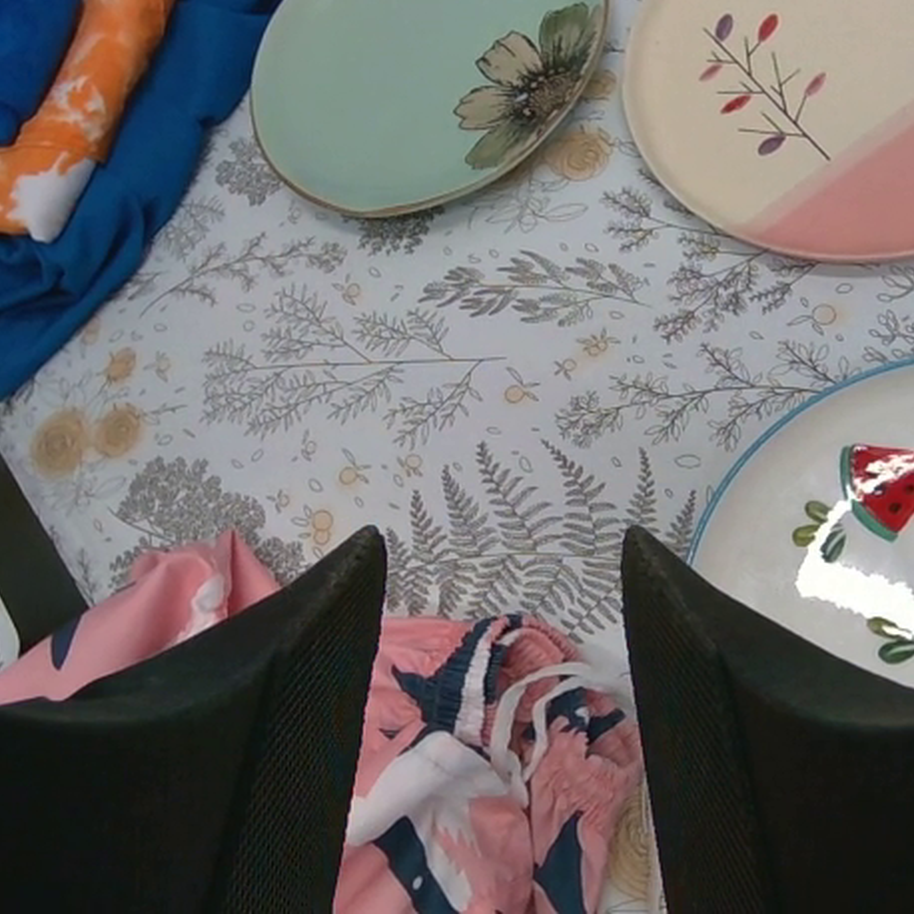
Which way in the image, up or down, should the robot move the plate at (412, 74) to put it at the pink cloth at (499, 765)?
Answer:
down
Horizontally speaking, would a leftward step take the gripper toward the plate at (412, 74)? Write 1 for yes and 0 for no.
Answer:
1
Using the pink cloth at (499, 765) as the baseline, is the plate at (412, 74) closer to the camera or farther from it?
Answer:
farther
